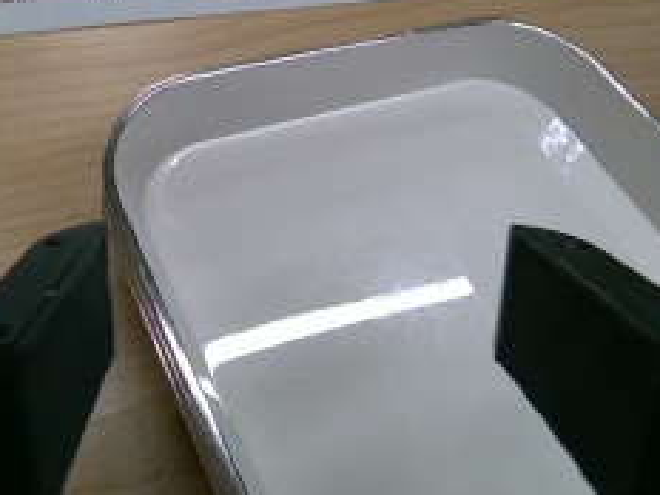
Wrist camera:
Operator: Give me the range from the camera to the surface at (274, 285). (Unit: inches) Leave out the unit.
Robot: 5.9
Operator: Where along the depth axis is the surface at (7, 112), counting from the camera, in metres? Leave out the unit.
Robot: 0.158
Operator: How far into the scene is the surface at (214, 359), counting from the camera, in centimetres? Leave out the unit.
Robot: 13.8
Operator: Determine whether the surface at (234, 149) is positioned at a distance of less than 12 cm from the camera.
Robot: Nope.
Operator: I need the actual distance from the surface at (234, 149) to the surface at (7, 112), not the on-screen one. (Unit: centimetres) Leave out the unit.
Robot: 6.3
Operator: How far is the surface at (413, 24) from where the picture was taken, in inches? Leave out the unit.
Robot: 9.1
